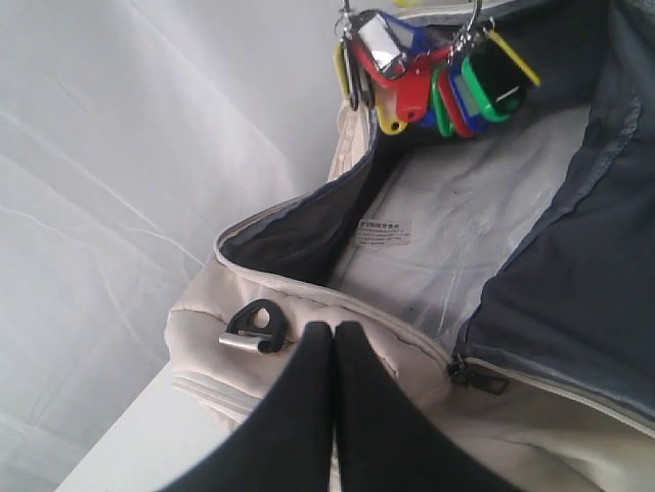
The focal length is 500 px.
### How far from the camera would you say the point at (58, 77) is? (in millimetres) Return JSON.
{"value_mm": 651}

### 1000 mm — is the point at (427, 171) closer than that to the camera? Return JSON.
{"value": true}

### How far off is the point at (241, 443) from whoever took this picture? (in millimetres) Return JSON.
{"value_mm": 70}

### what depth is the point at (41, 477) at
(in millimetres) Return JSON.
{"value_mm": 740}

